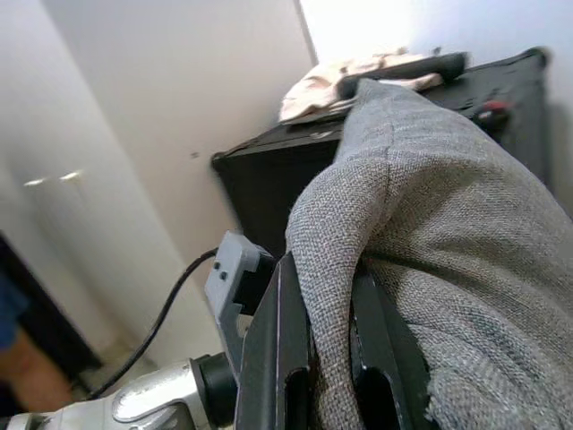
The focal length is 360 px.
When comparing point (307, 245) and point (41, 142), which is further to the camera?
point (41, 142)

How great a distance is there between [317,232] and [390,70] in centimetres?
50.2

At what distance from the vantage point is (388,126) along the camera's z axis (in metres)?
0.141

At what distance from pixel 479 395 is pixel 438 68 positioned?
1.693 ft

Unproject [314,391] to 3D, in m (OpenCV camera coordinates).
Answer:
(0.005, 0.033, 0.066)

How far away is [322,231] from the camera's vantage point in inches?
3.33

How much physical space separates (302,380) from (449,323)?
36 mm

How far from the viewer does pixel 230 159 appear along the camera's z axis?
566mm

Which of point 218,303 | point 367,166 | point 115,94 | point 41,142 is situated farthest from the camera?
point 41,142

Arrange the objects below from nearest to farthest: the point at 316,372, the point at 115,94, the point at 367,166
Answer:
the point at 316,372
the point at 367,166
the point at 115,94

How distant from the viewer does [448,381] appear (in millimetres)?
65

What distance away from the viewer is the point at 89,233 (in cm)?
83.6

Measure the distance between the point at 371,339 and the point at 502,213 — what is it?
6.8 centimetres

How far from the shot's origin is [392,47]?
703 millimetres

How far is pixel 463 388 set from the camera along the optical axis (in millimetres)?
64

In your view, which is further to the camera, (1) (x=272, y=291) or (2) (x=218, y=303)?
(2) (x=218, y=303)

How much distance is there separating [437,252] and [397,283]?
0.017 m

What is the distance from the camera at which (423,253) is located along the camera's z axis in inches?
3.91

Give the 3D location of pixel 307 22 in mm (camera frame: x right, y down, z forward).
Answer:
(45, -411, 792)

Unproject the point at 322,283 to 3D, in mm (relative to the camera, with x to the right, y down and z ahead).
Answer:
(8, 15, 76)

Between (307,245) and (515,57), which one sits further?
(515,57)

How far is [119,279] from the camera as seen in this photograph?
2.803ft

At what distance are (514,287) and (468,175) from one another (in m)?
0.035
